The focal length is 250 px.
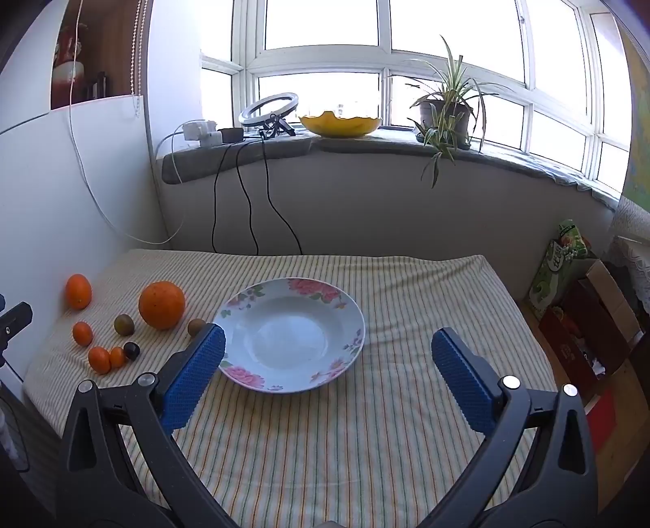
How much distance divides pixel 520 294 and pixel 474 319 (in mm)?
552

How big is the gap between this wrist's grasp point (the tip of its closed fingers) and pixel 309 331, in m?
0.17

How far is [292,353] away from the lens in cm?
26.5

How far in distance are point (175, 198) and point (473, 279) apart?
2.342 ft

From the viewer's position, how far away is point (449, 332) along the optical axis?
0.09 m

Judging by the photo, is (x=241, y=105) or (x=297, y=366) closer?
(x=297, y=366)

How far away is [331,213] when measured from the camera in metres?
0.57

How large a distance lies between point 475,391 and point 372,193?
0.51 meters

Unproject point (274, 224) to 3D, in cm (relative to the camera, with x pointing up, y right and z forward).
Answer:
(7.6, -12.6, 58.8)

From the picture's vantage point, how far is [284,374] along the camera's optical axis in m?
0.23

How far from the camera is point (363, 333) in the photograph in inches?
10.03

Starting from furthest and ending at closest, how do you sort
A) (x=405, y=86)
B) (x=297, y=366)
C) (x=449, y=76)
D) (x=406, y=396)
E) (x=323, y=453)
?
(x=405, y=86) > (x=449, y=76) > (x=297, y=366) > (x=406, y=396) > (x=323, y=453)

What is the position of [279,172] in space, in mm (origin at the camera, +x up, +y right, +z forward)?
(185, -104, 523)

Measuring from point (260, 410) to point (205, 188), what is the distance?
524mm

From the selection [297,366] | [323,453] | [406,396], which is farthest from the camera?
[297,366]

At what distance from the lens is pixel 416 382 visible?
0.23 m

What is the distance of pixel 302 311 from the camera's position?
12.54 inches

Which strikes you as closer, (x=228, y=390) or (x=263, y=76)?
(x=228, y=390)

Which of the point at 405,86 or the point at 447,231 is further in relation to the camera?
the point at 405,86

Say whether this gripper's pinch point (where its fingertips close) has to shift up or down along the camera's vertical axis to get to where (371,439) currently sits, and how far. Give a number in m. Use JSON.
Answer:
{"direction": "down", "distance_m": 0.129}

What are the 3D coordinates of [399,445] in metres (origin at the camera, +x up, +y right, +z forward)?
(-0.170, 0.065, 0.170)

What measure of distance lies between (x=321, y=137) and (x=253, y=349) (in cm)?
45.2

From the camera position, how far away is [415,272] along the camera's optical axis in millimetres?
387

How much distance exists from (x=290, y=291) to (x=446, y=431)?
10.10 inches

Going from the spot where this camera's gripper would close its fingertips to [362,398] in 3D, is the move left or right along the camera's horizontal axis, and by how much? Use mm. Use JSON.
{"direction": "right", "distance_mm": 34}

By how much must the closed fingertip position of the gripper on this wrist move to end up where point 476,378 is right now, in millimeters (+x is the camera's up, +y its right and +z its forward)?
(-4, 48, -65)

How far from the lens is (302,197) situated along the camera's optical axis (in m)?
0.55
